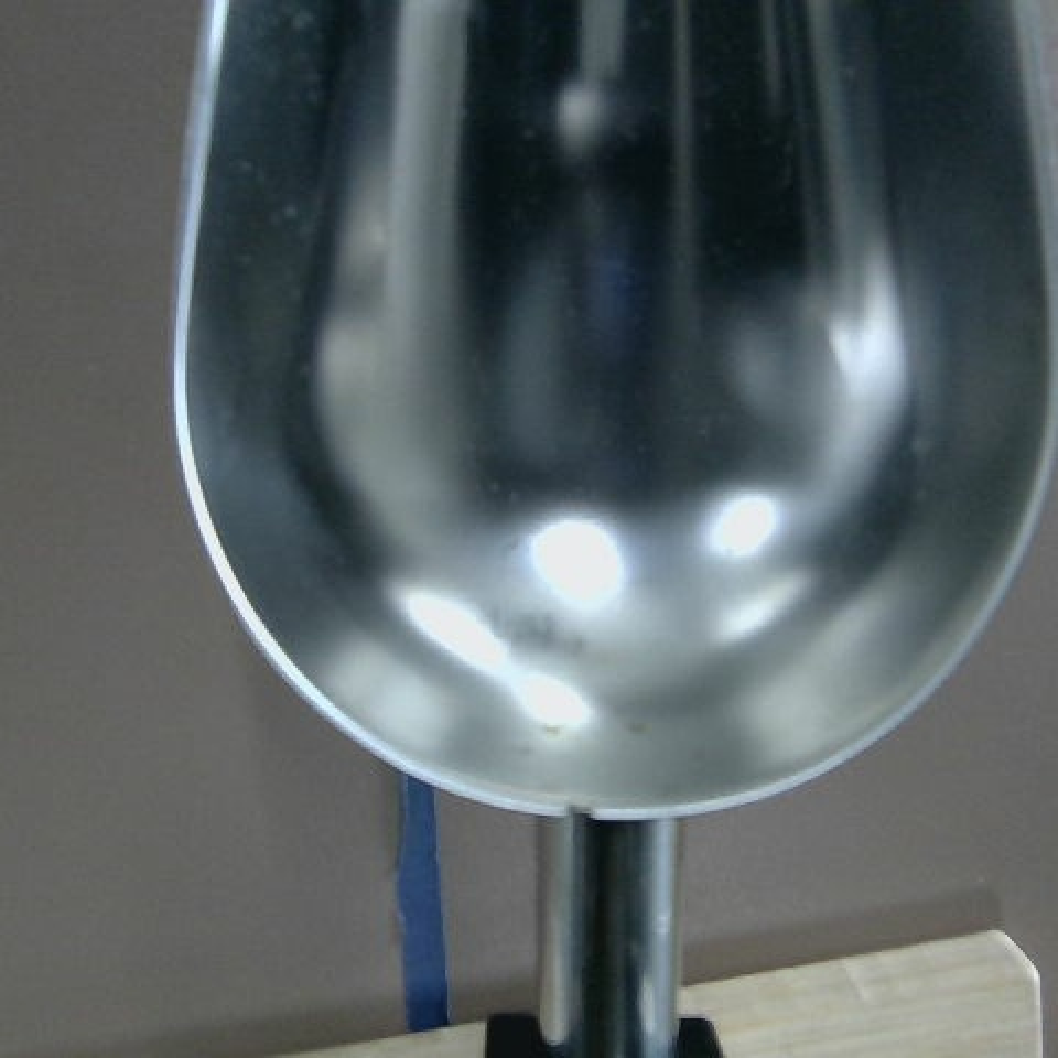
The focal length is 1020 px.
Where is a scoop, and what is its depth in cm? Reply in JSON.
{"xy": [616, 380], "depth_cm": 12.6}
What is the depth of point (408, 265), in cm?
12.5
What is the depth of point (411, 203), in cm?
12.5
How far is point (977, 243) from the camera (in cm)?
13.1
